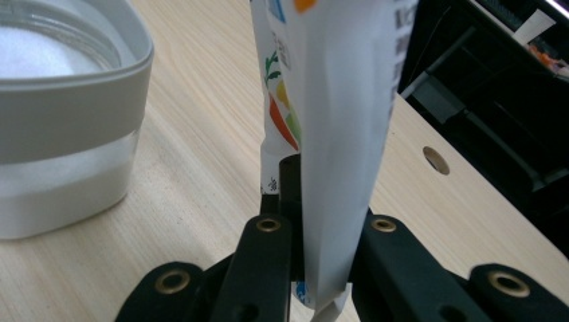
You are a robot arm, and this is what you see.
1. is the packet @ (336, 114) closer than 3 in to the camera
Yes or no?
yes
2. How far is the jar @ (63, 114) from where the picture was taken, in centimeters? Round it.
9 cm
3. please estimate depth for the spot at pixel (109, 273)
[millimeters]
150 mm
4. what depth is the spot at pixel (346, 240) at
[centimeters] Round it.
7 cm
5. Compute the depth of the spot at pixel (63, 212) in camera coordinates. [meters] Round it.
0.14 m
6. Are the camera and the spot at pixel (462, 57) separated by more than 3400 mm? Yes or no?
no
